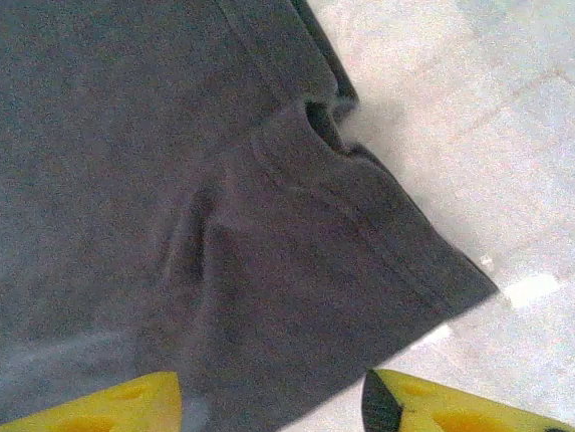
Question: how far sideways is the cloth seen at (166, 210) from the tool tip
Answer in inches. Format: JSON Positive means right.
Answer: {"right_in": -1.8}

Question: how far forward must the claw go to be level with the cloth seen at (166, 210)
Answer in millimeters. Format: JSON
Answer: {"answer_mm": 92}

